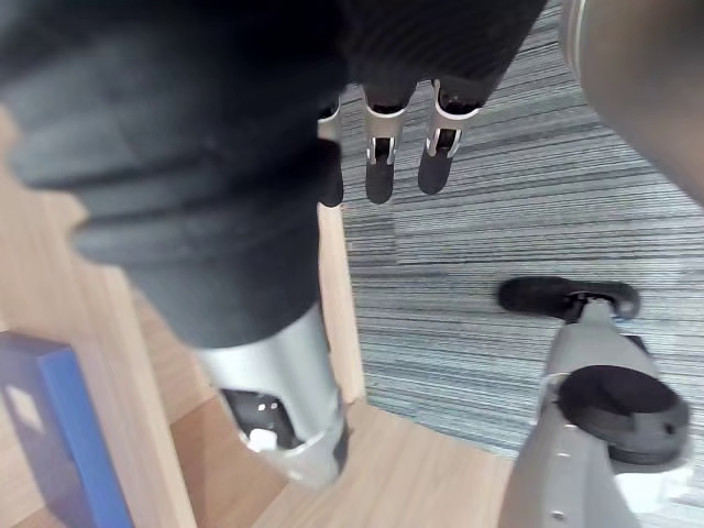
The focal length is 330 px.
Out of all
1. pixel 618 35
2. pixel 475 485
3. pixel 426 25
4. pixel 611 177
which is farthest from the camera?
pixel 475 485

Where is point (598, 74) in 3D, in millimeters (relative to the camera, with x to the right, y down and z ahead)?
(98, -77, 125)

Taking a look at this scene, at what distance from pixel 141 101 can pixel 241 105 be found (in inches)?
0.40

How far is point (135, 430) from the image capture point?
0.391 m

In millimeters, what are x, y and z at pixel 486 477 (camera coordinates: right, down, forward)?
(248, 343, 566)

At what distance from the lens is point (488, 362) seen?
0.633m

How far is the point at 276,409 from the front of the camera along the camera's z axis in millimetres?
61

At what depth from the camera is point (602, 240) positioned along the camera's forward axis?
1.645ft

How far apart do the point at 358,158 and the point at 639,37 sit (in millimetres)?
580

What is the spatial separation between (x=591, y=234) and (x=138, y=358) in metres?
0.634

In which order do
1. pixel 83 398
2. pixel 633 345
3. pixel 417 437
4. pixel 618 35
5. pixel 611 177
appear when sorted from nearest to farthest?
1. pixel 618 35
2. pixel 633 345
3. pixel 83 398
4. pixel 611 177
5. pixel 417 437

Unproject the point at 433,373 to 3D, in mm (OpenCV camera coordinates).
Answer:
(194, 202, 696)

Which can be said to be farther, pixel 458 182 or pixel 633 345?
pixel 458 182

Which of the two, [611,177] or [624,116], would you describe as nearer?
[624,116]

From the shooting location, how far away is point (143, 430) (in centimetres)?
38.4

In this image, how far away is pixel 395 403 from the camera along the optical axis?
0.761 meters

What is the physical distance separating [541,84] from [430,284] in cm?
36.1

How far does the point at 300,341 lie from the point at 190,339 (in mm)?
17

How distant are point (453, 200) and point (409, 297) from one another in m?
0.207

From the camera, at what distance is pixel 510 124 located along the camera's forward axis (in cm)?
52.1

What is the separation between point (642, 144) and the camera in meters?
0.124

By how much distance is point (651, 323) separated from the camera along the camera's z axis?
496mm

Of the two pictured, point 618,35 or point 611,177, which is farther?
point 611,177
